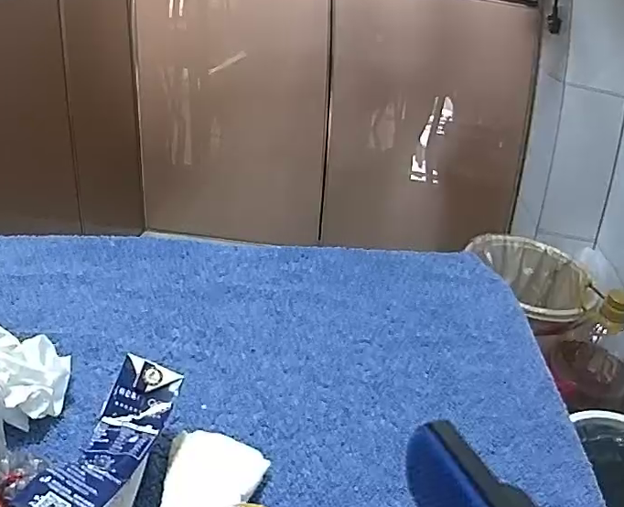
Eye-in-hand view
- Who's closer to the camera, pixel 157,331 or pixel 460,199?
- Pixel 157,331 sits closer.
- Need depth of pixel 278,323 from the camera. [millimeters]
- 456 mm or so.
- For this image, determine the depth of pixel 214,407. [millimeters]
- 363 mm or so.
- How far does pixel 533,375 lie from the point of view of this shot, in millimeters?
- That's 420 mm.
